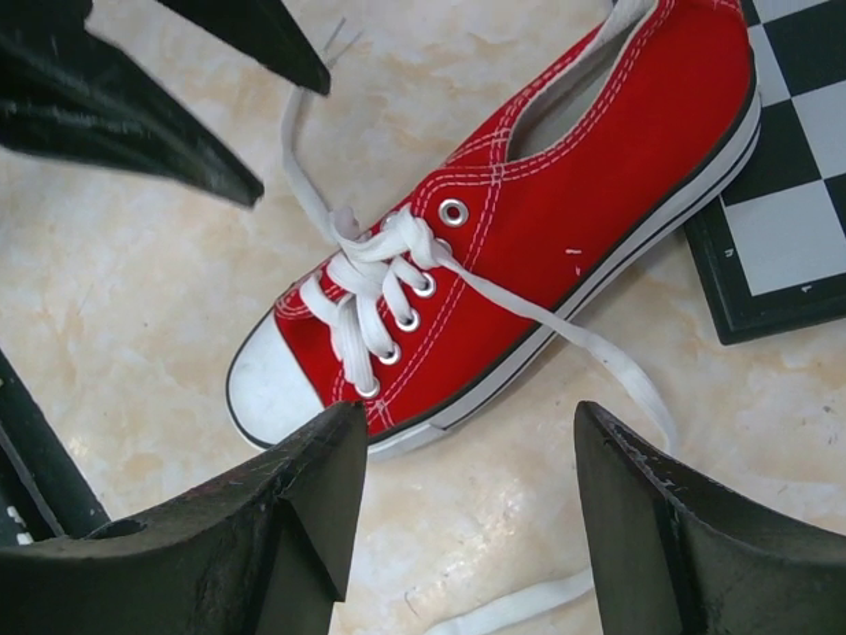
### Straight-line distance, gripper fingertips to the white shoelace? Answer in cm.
8.9 cm

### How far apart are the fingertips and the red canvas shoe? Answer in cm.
7.8 cm

